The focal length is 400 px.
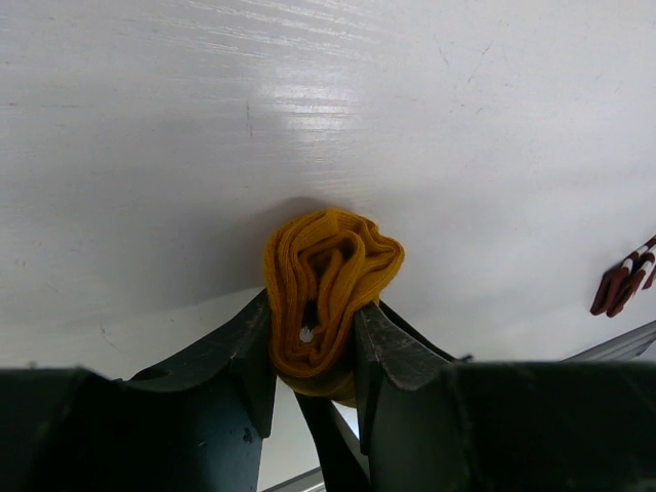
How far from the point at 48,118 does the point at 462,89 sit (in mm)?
130

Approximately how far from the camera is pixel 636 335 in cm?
54.1

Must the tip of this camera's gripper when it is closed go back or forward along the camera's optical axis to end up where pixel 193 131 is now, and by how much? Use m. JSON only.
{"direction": "back", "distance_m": 0.038}

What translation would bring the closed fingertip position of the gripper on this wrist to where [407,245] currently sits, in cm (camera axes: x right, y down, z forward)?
(4.2, -1.9, 3.8)

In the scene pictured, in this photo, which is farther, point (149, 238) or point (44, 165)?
point (149, 238)

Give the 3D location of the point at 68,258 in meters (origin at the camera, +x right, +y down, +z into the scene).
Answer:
(-0.078, 0.002, 0.118)

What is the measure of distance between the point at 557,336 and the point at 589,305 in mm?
41

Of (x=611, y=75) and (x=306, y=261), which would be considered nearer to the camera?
(x=306, y=261)

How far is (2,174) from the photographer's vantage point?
0.10 m

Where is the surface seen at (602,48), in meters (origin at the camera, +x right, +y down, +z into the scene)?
(0.113, -0.085, 0.166)

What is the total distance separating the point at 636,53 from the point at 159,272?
0.724 feet

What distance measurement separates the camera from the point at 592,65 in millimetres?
170

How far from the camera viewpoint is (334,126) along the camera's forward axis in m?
0.13

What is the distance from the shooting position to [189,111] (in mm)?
108

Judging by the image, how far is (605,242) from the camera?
29.5cm

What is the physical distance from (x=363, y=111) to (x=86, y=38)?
0.08 meters

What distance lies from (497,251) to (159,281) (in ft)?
0.59

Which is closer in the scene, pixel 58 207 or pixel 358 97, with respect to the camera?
pixel 58 207

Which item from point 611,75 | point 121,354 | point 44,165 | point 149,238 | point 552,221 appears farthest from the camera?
point 552,221

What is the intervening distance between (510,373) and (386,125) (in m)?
0.12

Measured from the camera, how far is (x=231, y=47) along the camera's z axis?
10.3cm

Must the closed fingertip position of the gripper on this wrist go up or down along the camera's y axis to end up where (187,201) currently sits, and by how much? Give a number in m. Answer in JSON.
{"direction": "up", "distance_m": 0.032}

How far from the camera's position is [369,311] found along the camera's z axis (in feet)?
0.39

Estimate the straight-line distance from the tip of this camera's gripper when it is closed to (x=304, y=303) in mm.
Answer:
12

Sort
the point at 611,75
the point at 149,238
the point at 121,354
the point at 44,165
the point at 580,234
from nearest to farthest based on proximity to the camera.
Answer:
the point at 44,165
the point at 149,238
the point at 121,354
the point at 611,75
the point at 580,234

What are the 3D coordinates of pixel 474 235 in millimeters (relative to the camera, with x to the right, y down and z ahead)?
(75, -9, 209)

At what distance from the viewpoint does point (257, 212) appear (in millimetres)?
139
